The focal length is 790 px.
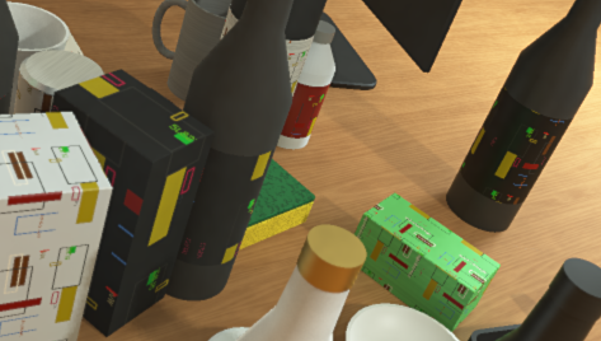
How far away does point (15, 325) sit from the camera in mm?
447

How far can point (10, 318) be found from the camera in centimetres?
44.1

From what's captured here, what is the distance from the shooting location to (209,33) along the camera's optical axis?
841 millimetres

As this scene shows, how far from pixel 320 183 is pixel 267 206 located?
131mm

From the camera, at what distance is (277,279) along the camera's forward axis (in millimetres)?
704

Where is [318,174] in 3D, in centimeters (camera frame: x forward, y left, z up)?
(85.7, -1.9, -0.5)

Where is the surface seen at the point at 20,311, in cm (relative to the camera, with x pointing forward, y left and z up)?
(44.2, 15.8, -7.9)

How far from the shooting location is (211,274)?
0.64 meters

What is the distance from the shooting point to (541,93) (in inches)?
30.67

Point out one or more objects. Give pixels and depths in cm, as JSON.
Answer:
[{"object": "box", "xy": [13, 266], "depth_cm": 41.7}]

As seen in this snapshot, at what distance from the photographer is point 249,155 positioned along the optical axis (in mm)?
571

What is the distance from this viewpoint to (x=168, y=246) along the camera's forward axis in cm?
59.2
